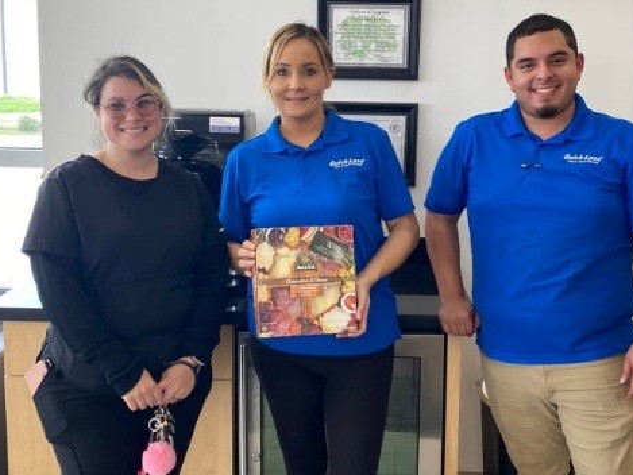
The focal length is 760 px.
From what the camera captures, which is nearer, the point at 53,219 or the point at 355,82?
the point at 53,219

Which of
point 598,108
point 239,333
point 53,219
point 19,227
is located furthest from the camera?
point 19,227

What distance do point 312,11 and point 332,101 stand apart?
0.30m

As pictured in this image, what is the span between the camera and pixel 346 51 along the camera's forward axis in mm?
2495

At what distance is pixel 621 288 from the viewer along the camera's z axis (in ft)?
5.48

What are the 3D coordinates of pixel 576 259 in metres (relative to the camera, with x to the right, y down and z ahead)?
(0.56, 0.05, 1.63)

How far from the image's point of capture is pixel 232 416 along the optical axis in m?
2.12

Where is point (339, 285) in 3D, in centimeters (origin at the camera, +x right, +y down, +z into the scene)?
(5, 10, 164)

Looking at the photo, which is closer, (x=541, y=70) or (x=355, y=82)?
(x=541, y=70)

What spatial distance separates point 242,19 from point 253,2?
7 centimetres

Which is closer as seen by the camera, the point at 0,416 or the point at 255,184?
the point at 255,184

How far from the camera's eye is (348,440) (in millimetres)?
1653

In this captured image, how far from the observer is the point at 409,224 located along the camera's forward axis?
1723 mm

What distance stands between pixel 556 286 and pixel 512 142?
339mm

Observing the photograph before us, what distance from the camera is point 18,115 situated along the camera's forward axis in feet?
9.49

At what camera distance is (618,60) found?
249cm

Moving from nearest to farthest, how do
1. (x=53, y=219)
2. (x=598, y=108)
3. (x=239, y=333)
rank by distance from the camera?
(x=53, y=219) < (x=239, y=333) < (x=598, y=108)

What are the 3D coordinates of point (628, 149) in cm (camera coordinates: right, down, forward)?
(67, -19, 163)

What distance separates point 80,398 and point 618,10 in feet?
6.66

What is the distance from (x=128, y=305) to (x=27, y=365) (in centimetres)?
68

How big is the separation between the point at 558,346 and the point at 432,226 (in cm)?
42

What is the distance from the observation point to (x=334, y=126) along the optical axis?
1.69 m

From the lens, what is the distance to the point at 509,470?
247cm
